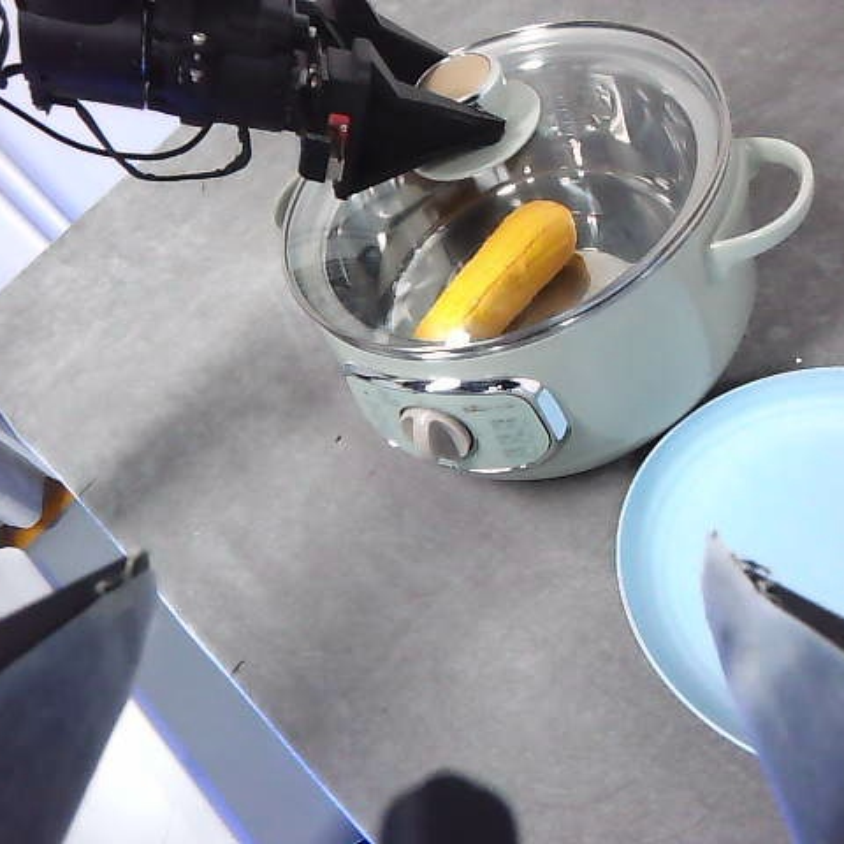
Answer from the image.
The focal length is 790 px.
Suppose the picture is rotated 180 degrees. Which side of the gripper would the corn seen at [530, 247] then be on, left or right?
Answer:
left
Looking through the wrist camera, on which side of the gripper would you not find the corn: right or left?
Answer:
left
